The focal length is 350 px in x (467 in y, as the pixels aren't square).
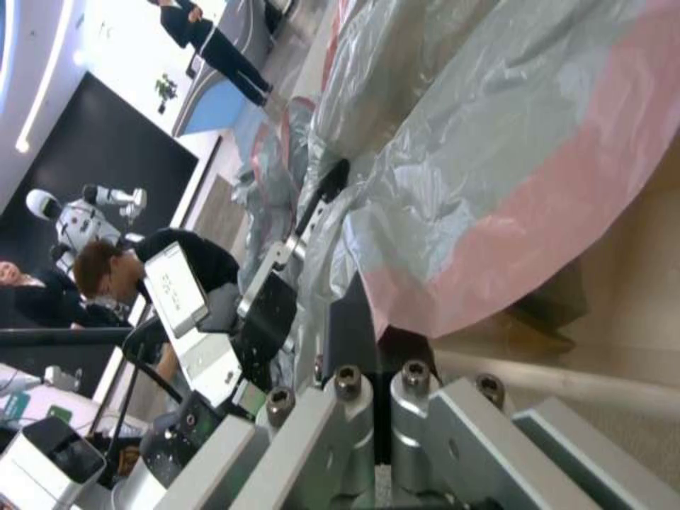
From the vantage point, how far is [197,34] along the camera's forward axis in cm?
355.9

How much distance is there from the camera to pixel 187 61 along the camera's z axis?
16.211ft

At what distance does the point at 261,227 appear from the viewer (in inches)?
39.77

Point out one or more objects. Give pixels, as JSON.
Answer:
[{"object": "pink rim band", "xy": [496, 241]}]

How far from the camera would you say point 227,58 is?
3743 mm
